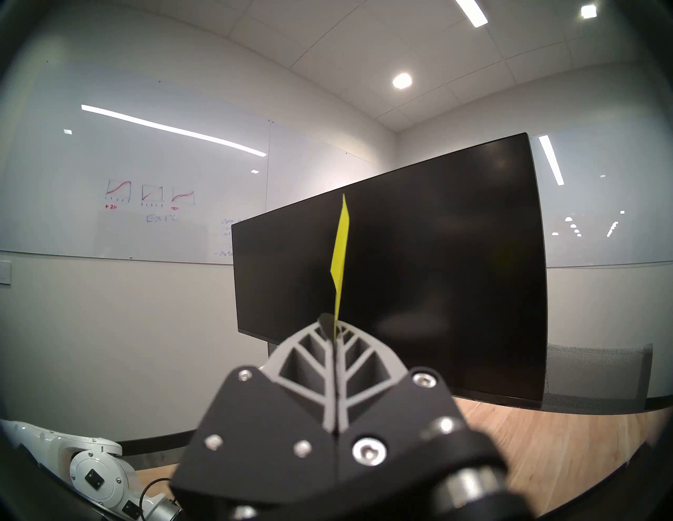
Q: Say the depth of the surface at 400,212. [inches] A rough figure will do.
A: The camera is 16 in from the surface at 400,212.
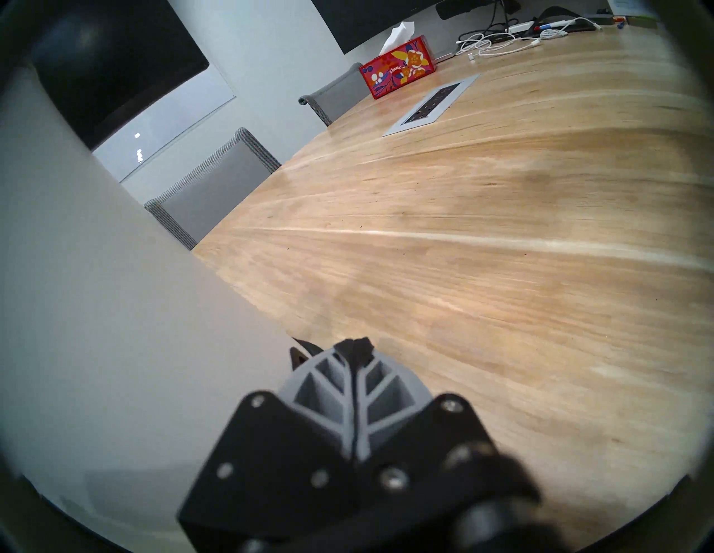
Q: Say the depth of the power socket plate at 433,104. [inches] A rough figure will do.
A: The camera is 20 in from the power socket plate at 433,104.
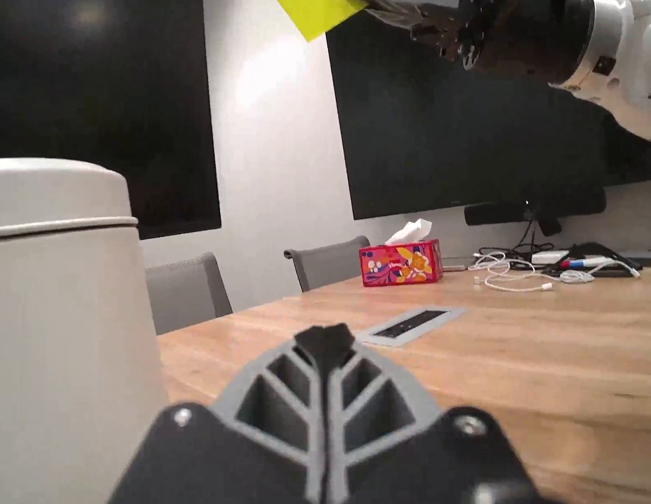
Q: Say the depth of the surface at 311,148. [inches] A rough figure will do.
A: The camera is 87 in from the surface at 311,148.
